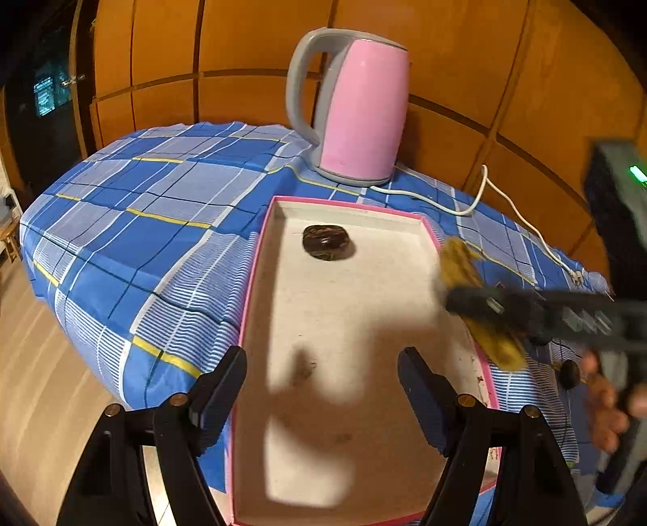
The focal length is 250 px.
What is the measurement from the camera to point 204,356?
0.535ft

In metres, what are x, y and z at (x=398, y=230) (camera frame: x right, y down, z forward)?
(0.096, -0.064, 0.295)

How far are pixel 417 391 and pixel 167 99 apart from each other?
3.030 feet

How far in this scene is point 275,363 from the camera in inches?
6.81

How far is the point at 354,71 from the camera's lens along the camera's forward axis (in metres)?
0.237

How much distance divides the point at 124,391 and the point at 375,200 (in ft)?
1.263

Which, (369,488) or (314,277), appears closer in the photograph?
(369,488)

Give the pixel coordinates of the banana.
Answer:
(465, 259)

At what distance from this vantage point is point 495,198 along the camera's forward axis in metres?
0.441

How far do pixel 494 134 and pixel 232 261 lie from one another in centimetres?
55.2

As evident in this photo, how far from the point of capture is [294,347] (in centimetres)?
18.4

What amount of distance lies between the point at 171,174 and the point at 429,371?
45.0cm

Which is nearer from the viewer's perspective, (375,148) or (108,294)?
(108,294)

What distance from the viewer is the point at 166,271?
21.1 centimetres

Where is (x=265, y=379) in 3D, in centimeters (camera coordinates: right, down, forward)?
(-4.0, 6.9, 16.4)

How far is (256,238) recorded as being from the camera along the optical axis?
23.6 centimetres

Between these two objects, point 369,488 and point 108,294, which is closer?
point 369,488

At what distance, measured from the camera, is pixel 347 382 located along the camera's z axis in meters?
0.172
